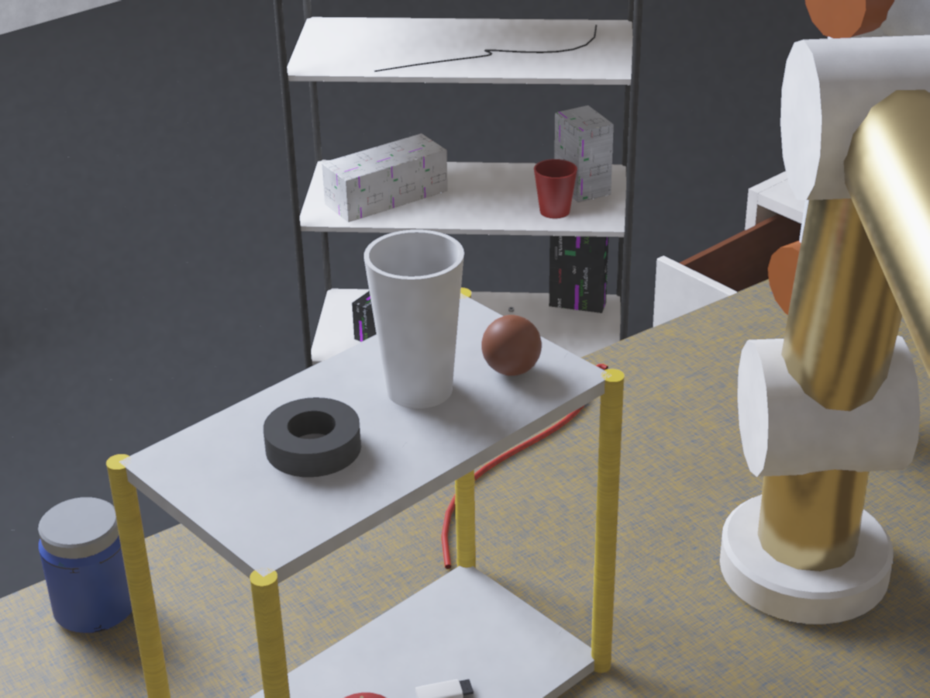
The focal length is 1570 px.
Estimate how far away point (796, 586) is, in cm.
128.3
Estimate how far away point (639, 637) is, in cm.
128.7
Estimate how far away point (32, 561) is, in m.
2.57
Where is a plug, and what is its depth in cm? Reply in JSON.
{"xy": [446, 689], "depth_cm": 121.4}
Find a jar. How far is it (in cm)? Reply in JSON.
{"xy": [84, 565], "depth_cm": 125.6}
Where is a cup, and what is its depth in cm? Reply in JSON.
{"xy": [416, 312], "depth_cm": 102.6}
